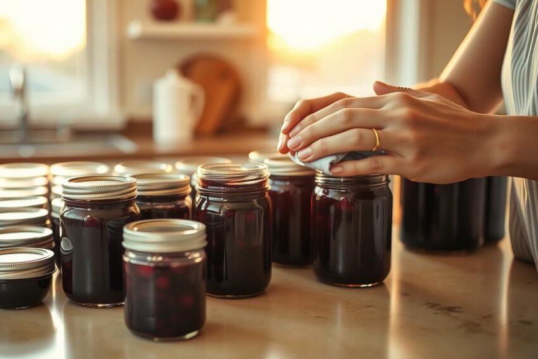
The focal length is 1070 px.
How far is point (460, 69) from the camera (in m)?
1.31
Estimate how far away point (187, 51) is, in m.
2.90
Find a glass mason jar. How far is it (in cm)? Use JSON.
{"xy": [235, 227], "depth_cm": 104.6}
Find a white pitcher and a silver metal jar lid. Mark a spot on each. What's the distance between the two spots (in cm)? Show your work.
White pitcher: pixel (176, 107), depth ~ 271.1 cm
Silver metal jar lid: pixel (164, 235), depth ~ 94.0 cm
Gap across the image ~ 24.7 cm
Depth gap = 271.1 - 94.0 = 177.1 cm
Straight-line distance = sqrt(gap across the image**2 + depth gap**2) = sqrt(24.7**2 + 177.1**2) = 178.8 cm
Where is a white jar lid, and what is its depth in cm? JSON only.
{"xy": [15, 263], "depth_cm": 103.1}
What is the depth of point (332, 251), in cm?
110.5
